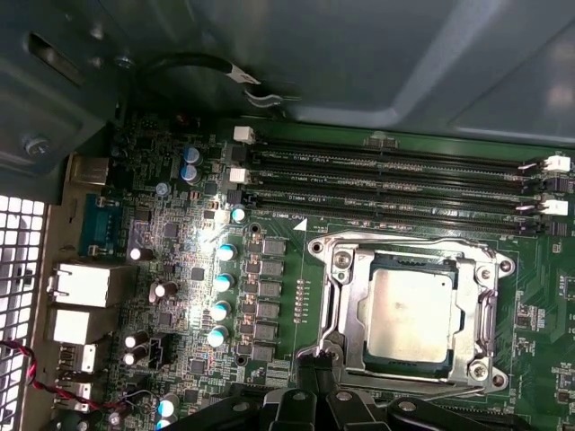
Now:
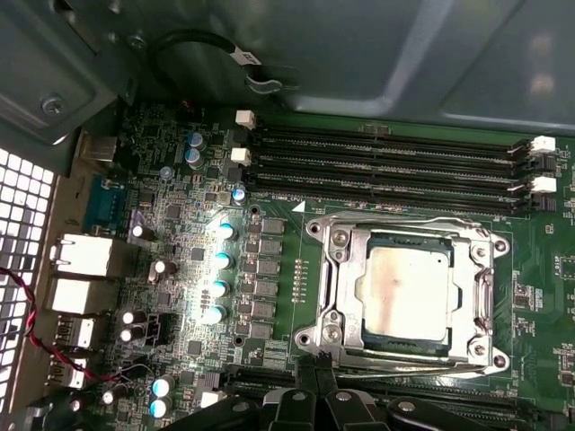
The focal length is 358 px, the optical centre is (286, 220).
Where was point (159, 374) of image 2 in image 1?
[163, 393]
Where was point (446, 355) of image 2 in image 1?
[446, 375]
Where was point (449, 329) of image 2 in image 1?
[450, 351]
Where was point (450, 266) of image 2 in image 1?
[454, 288]
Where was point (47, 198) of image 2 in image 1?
[39, 230]
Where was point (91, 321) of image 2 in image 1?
[93, 346]
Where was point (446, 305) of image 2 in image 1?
[448, 328]
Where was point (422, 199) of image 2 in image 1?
[428, 218]
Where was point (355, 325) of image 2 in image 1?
[356, 346]
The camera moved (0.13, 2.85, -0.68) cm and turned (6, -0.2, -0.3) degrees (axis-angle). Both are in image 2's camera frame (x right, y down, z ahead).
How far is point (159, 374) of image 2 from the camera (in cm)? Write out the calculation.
Same point in image 1: (163, 393)
Lens distortion: small
With the camera's turn undone = (163, 393) rotated by (-6, 0.2, 0.3) degrees = (156, 441)
Disparity in y = 441 - 374 = 67 px
Pixels from centre = 441 - 220 = 221 px
Depth = (focal length * move down - pixels from centre * move ahead) / disparity = (358 * 2.85 - 221 * (-0.68)) / 67 = (1020.3 - (-150.28)) / 67 = 1170.58 / 67 = 17.5 cm
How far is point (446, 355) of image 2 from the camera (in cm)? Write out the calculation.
Same point in image 1: (446, 375)
Lens distortion: small
With the camera's turn undone = (446, 375) rotated by (-6, 0.2, 0.3) degrees = (455, 423)
Disparity in y = 423 - 355 = 68 px
Pixels from centre = 423 - 220 = 203 px
Depth = (focal length * move down - pixels from centre * move ahead) / disparity = (358 * 2.85 - 203 * (-0.68)) / 68 = (1020.3 - (-138.04)) / 68 = 1158.34 / 68 = 17.0 cm
